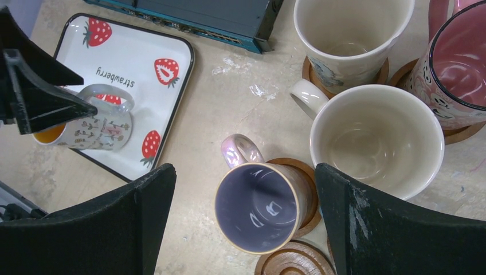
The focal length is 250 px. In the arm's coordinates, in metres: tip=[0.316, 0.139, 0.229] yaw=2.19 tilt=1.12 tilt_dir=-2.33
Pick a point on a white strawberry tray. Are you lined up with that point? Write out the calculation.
White strawberry tray: pixel (134, 58)
Going straight down, the gripper lands at: (280, 174)
Offset right in the image: about -0.302 m
Offset up in the image: about 0.230 m
Image right, in the arm's axes = (cos(yaw), sin(yaw)) = (cos(2.19), sin(2.19)) = (-0.580, 0.814)
Image up, in the arm's axes = (-sin(yaw), cos(yaw)) = (-0.814, -0.580)
Move = offset right * image right + offset up * image up = -0.302 * (-0.580, 0.814) + 0.230 * (-0.814, -0.580) = (-0.012, -0.379) m
Target = tip + move = (0.316, 0.139) + (-0.012, -0.379) = (0.304, -0.240) m
Distance to move = sqrt((-0.012)^2 + (-0.379)^2) = 0.379 m
Lined up (within 0.02 m)? 0.379 >= 0.02, so no
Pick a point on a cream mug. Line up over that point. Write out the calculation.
Cream mug: pixel (377, 137)
Going straight down, the gripper lands at: (280, 174)
Offset right in the image: about 0.097 m
Offset up in the image: about 0.050 m
Image right, in the arm's axes = (cos(yaw), sin(yaw)) = (cos(2.19), sin(2.19)) = (-0.580, 0.814)
Image up, in the arm's axes = (-sin(yaw), cos(yaw)) = (-0.814, -0.580)
Move = offset right * image right + offset up * image up = 0.097 * (-0.580, 0.814) + 0.050 * (-0.814, -0.580) = (-0.097, 0.050) m
Target = tip + move = (0.316, 0.139) + (-0.097, 0.050) = (0.219, 0.189) m
Distance to move = sqrt((-0.097)^2 + 0.050^2) = 0.109 m
Lined up before moving (within 0.02 m)? 0.109 >= 0.02, so no
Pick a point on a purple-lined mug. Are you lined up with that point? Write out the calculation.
Purple-lined mug: pixel (263, 193)
Going straight down, the gripper lands at: (280, 174)
Offset right in the image: about -0.051 m
Offset up in the image: about -0.019 m
Image right, in the arm's axes = (cos(yaw), sin(yaw)) = (cos(2.19), sin(2.19)) = (-0.580, 0.814)
Image up, in the arm's axes = (-sin(yaw), cos(yaw)) = (-0.814, -0.580)
Move = offset right * image right + offset up * image up = -0.051 * (-0.580, 0.814) + (-0.019) * (-0.814, -0.580) = (0.045, -0.030) m
Target = tip + move = (0.316, 0.139) + (0.045, -0.030) = (0.361, 0.109) m
Distance to move = sqrt(0.045^2 + (-0.030)^2) = 0.054 m
Lined up (within 0.02 m)? 0.054 >= 0.02, so no
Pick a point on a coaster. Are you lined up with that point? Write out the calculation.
Coaster: pixel (454, 136)
Going straight down, the gripper lands at: (280, 174)
Offset right in the image: about 0.177 m
Offset up in the image: about 0.046 m
Image right, in the arm's axes = (cos(yaw), sin(yaw)) = (cos(2.19), sin(2.19)) = (-0.580, 0.814)
Image up, in the arm's axes = (-sin(yaw), cos(yaw)) = (-0.814, -0.580)
Move = offset right * image right + offset up * image up = 0.177 * (-0.580, 0.814) + 0.046 * (-0.814, -0.580) = (-0.140, 0.117) m
Target = tip + move = (0.316, 0.139) + (-0.140, 0.117) = (0.176, 0.256) m
Distance to move = sqrt((-0.140)^2 + 0.117^2) = 0.182 m
Lined up (within 0.02 m)? 0.182 >= 0.02, so no
